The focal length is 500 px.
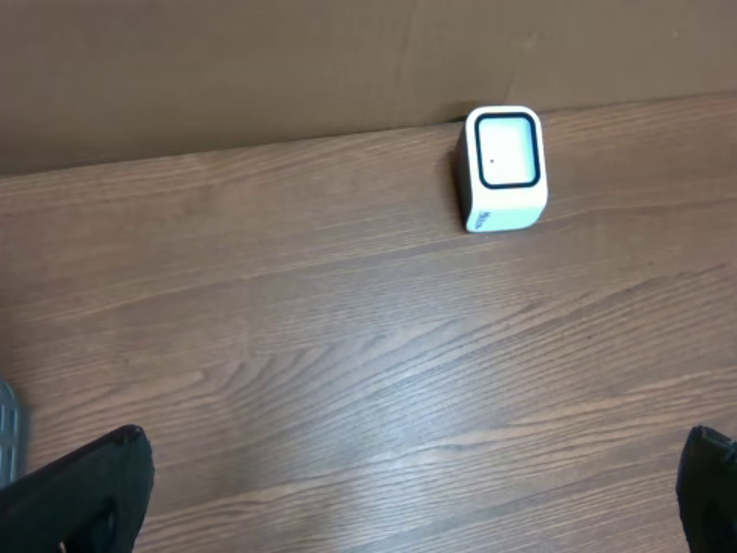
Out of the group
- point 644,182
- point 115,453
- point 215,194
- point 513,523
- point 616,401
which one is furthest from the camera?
point 644,182

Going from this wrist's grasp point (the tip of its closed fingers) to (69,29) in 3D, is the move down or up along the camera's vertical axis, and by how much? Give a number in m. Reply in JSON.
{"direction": "up", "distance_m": 0.243}

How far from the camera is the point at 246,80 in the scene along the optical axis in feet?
1.72

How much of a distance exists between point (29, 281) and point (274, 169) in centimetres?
27.7

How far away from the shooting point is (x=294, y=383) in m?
0.52

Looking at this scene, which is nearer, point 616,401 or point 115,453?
point 115,453

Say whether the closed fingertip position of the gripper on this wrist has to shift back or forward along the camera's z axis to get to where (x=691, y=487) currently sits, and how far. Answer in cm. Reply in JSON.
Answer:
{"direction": "back", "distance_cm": 1.7}

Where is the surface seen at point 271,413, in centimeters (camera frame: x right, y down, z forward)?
(-9.6, 13.7, 50.4)

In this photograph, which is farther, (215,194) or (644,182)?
(644,182)

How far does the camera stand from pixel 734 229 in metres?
0.62

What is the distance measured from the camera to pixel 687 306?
1.899 feet

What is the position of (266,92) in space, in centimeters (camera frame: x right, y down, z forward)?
(-10.9, -19.8, 54.6)

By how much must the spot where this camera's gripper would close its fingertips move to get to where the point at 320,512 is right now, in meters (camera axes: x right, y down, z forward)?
(-0.052, 0.189, 0.380)

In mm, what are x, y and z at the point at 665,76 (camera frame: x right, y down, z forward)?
(404, -273, 642)

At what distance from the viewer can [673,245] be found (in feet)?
2.00

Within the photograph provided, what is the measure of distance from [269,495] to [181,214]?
31.3 cm

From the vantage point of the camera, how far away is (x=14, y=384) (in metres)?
0.50

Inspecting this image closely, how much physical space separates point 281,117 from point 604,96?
0.44 metres

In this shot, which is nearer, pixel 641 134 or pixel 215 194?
pixel 215 194

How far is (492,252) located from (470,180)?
0.10 m

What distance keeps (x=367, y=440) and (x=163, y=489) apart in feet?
0.63

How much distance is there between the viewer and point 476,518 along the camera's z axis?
0.48 m

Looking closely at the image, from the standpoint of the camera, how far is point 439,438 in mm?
506

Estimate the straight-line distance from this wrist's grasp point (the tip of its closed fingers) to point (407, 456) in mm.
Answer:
430

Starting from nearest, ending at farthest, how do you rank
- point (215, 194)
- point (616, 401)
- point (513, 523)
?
1. point (513, 523)
2. point (616, 401)
3. point (215, 194)

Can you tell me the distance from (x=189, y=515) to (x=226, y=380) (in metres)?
0.12

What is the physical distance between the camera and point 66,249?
0.55m
